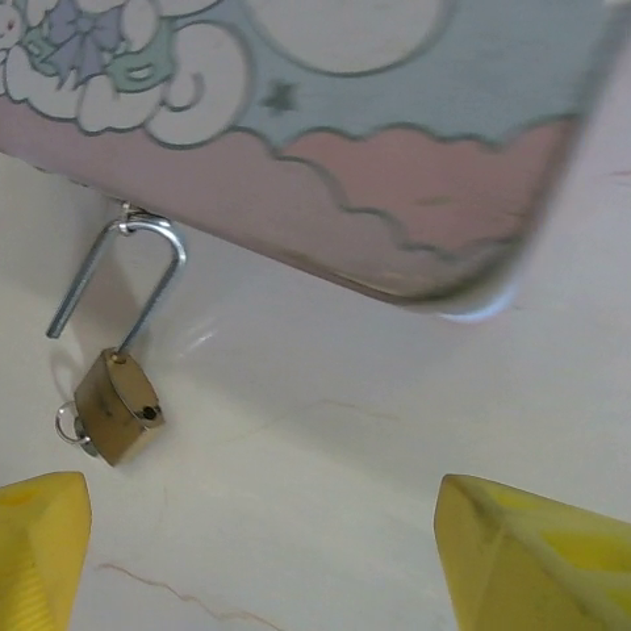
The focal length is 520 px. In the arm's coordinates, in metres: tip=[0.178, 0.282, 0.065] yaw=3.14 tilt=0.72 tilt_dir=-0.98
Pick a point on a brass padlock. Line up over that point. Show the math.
Brass padlock: at (117, 406)
Where the gripper would land: (349, 458)
Gap right in the image ≈ -0.072 m
Gap up in the image ≈ 0.013 m
Image right, in the arm's axes = (cos(yaw), sin(yaw)) = (cos(3.14), sin(3.14)) = (-1.000, 0.002)
Image up, in the arm's axes = (-sin(yaw), cos(yaw)) = (-0.002, -1.000)
Move = gap right × image right + gap up × image up = -0.072 × (-1.000, 0.002) + 0.013 × (-0.002, -1.000) = (0.072, -0.013) m
Target = tip + move = (0.178, 0.282) + (0.072, -0.013) = (0.250, 0.269) m
Length of the move = √(0.072² + (-0.013)²) = 0.073 m
Lined up before the move (within 0.02 m)? 0.073 ≥ 0.02, so no
